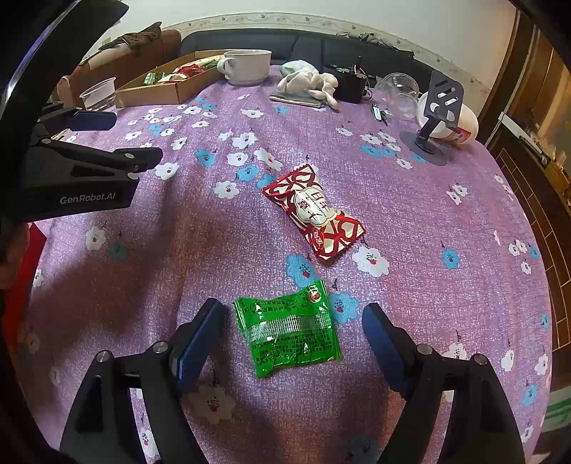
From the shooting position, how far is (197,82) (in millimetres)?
259

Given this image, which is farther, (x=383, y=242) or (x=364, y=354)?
(x=383, y=242)

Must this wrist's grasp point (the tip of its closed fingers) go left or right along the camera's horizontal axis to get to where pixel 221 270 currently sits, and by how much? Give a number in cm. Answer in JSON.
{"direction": "left", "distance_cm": 4.3}

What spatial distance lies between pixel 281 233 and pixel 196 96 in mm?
303

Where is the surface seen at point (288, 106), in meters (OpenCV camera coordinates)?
(-0.004, -0.193, 0.260)

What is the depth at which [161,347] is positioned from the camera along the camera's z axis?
68mm

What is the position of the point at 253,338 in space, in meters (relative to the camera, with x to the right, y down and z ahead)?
(-0.018, 0.045, 0.100)

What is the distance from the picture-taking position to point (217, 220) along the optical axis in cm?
14.6

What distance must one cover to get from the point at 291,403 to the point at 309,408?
0.01m

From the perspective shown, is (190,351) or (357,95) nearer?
(190,351)

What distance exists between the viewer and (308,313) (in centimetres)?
11.1

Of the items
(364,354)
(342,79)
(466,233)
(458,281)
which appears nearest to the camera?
(364,354)

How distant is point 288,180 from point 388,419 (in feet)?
0.56

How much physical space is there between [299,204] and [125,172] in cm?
11.0

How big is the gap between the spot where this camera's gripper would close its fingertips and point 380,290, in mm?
56

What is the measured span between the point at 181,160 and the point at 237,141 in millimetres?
55

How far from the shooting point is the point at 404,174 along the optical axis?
0.21m

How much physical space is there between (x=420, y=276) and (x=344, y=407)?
0.10 metres

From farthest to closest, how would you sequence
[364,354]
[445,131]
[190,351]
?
[445,131]
[364,354]
[190,351]

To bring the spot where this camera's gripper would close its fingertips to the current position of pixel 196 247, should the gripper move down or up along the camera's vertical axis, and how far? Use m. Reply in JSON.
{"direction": "up", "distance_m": 0.035}

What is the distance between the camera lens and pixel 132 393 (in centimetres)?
7.9

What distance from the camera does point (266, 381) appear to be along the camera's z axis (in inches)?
3.85

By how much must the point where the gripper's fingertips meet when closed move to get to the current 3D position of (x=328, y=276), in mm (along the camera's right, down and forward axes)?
(22, -18, 4)

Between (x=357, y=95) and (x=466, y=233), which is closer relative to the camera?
(x=466, y=233)

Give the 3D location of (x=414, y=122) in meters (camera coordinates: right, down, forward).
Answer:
(0.214, -0.215, 0.295)

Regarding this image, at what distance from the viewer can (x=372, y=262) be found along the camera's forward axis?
13.9 centimetres

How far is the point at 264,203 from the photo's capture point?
0.497ft
